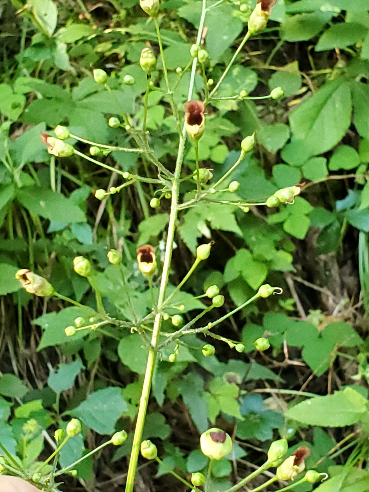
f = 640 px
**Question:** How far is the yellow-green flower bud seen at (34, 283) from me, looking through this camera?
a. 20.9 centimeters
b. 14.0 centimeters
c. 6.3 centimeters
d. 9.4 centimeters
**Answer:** b.

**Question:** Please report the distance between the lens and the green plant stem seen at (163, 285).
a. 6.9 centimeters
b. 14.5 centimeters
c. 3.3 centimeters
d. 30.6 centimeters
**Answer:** b.

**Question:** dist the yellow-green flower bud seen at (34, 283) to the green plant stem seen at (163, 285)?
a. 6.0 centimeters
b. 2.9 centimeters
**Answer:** b.

